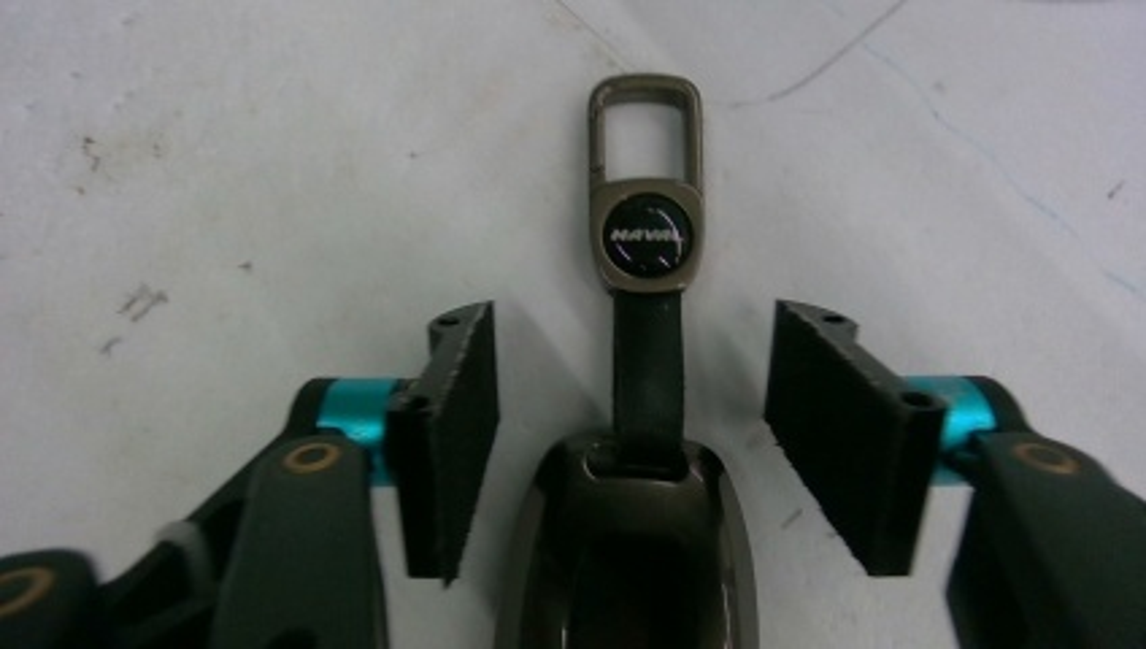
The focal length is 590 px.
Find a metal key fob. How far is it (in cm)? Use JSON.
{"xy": [647, 209], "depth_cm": 10.0}
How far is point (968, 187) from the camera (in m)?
0.108
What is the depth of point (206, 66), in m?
0.115
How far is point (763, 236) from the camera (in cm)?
10.8
